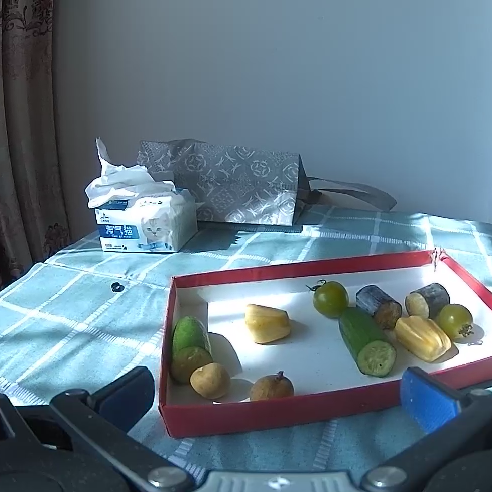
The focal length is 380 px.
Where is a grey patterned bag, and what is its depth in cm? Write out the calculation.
Position in the image: (240, 186)
Opposite edges: (260, 225), (270, 151)
Size in the image = sqrt((270 - 260)^2 + (225 - 151)^2) = 75 px
Physical size ≈ 11.7 cm
Distance = focal length * physical size / size in the image = 380 * 11.7 / 75 = 59.3 cm
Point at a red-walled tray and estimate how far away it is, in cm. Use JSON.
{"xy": [290, 414], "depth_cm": 24.2}
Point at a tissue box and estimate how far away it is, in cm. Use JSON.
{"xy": [147, 223], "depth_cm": 49.7}
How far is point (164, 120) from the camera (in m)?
0.894
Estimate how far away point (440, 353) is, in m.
0.297
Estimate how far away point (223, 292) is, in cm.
39.5
